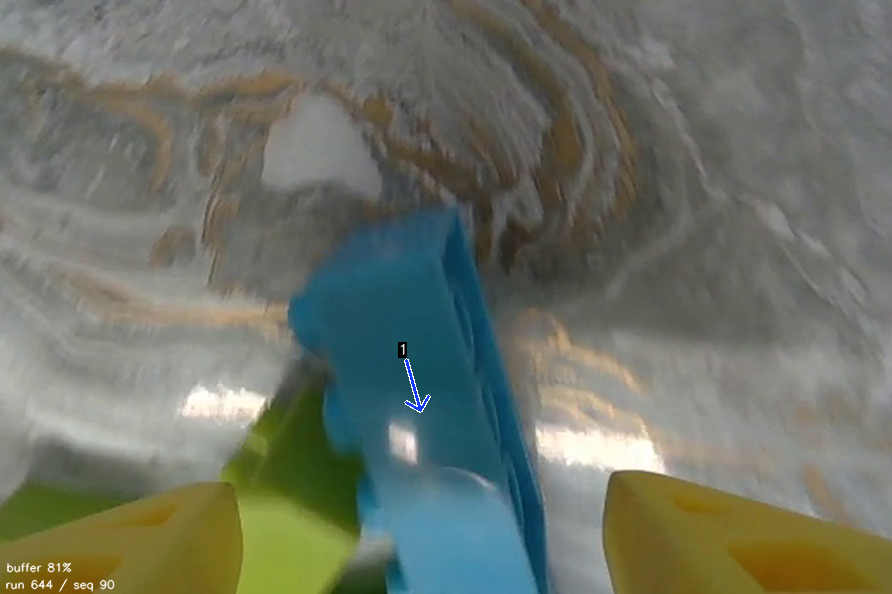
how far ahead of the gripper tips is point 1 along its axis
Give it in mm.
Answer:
5 millimeters.
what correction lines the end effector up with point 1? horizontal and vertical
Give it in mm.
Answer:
Left: 0 millimeters, up: 13 millimeters.
